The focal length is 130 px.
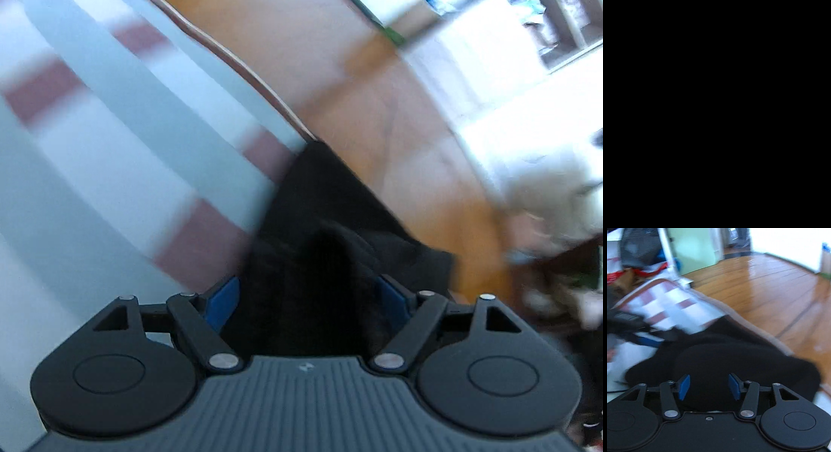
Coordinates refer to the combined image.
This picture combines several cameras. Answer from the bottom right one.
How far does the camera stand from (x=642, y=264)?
58.1cm

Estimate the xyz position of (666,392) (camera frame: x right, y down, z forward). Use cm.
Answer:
(-3.4, 3.4, 7.4)

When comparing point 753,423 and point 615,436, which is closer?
point 615,436

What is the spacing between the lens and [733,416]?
5.4 cm

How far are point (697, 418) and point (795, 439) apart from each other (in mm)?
46

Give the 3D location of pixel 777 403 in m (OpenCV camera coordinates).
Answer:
(0.034, 0.036, 0.062)

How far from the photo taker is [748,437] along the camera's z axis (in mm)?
41

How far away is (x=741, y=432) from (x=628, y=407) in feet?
0.194

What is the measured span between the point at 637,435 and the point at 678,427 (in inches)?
0.75

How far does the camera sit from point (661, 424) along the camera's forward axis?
0.046 metres

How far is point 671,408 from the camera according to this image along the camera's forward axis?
5.7 centimetres

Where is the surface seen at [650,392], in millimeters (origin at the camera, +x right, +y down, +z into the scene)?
(-47, 36, 74)

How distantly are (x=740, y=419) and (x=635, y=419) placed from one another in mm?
50

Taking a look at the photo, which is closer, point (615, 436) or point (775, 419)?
point (615, 436)

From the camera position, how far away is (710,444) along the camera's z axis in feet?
0.121

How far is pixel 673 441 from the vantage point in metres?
0.036

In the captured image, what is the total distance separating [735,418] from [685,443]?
1.03 inches

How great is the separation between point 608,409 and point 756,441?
74mm

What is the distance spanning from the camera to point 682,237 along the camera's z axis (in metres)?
0.727

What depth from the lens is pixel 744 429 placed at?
0.148 ft
